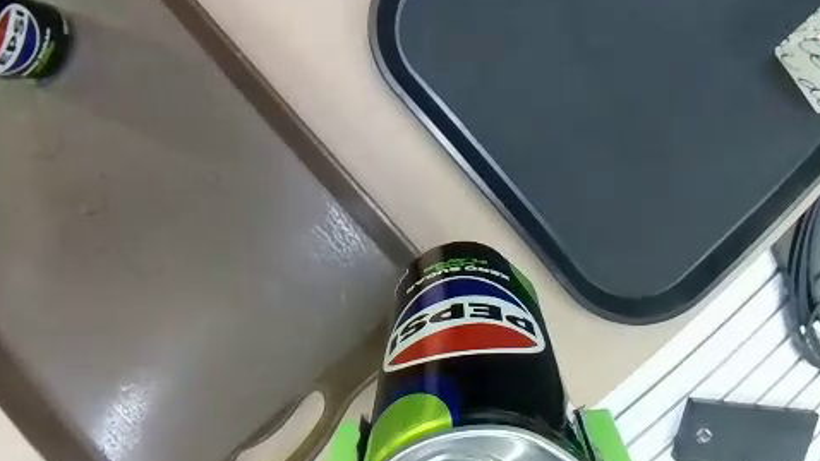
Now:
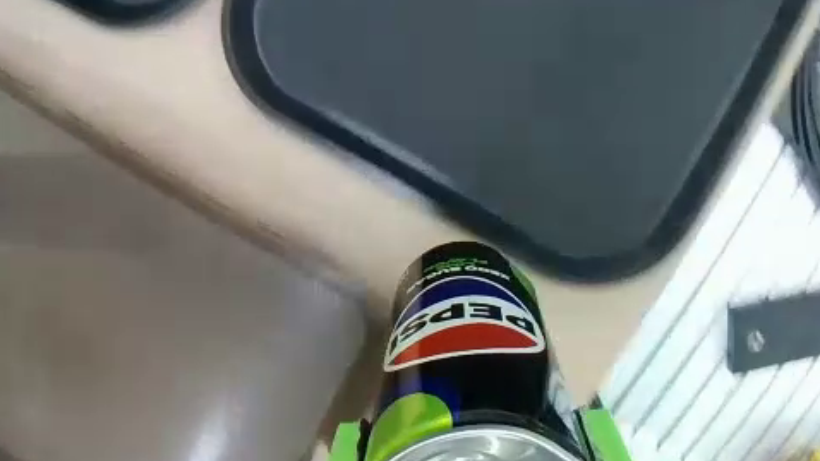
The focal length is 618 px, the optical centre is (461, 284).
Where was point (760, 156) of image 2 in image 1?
[751, 277]
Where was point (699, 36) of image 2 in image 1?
[752, 146]
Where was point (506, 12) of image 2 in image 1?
[611, 73]
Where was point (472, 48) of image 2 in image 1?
[575, 92]
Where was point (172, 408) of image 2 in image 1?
[181, 320]
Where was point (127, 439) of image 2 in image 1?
[120, 337]
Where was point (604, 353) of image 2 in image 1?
[597, 390]
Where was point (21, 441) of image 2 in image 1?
[3, 306]
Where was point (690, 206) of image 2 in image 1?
[706, 282]
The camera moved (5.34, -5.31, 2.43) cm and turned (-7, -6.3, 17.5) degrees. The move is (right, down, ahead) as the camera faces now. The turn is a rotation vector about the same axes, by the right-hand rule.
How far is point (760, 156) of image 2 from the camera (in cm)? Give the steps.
Match in image 1: (751, 277)
Lens distortion: too large to triangulate
Estimated depth ≈ 46.0 cm
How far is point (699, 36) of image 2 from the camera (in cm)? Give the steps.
Match in image 1: (752, 146)
Lens distortion: too large to triangulate
Estimated depth ≈ 29.2 cm
